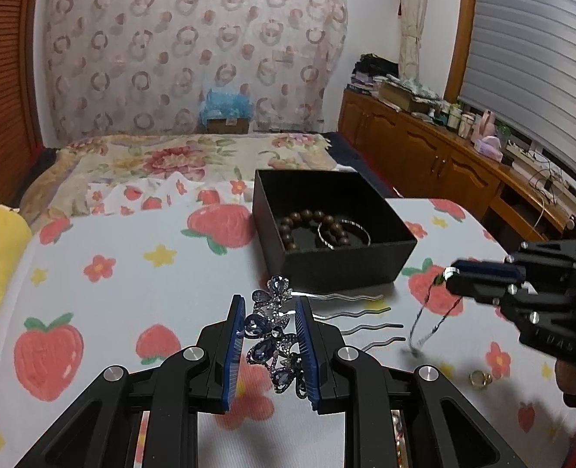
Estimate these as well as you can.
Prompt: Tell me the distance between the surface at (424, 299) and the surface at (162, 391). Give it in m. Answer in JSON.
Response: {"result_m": 0.258}

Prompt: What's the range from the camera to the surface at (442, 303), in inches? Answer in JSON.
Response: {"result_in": 9.6}

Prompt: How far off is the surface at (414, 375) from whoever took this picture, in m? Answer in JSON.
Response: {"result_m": 0.067}

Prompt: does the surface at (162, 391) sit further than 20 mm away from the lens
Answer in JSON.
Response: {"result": true}

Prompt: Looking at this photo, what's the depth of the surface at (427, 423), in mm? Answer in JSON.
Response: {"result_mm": 48}

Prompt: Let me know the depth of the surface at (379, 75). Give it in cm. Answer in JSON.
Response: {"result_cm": 173.3}

